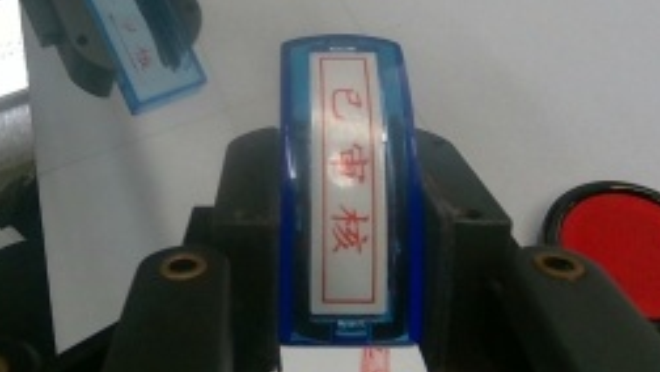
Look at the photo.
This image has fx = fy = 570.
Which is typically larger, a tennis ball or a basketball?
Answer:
A basketball is typically larger than a tennis ball.
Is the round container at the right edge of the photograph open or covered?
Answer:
The round container is open, with its contents exposed.
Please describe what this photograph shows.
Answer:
A black gripper is holding a blue stamp-like object with red Chinese characters on a white label, above a pale surface with a round red pad at the right and a similar blue object at the upper left.
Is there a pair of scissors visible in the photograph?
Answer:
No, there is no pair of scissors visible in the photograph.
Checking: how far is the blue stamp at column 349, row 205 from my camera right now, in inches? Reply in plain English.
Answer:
The blue stamp at column 349, row 205 sits about 3.5 inches away.
